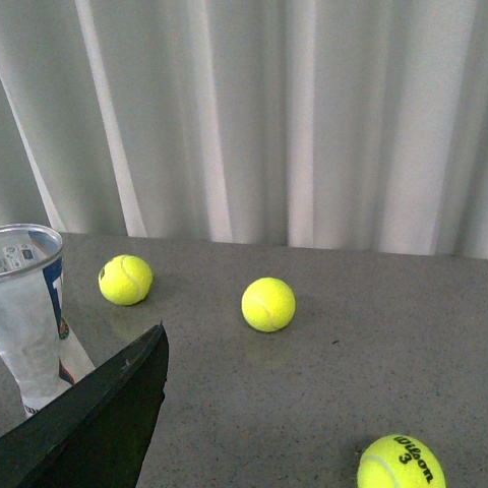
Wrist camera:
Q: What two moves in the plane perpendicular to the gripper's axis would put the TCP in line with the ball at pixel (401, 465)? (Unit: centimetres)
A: It's 7.1 cm to the right and 22.9 cm down in the gripper's frame.
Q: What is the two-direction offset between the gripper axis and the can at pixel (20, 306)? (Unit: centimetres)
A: Aligning the claw with the can at pixel (20, 306) in the gripper's frame takes 18.9 cm to the left and 9.4 cm down.
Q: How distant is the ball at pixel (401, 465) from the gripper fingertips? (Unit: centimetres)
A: Around 26.3 cm, I'd say.
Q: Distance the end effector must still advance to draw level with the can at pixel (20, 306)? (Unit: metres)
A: 0.131 m or so.
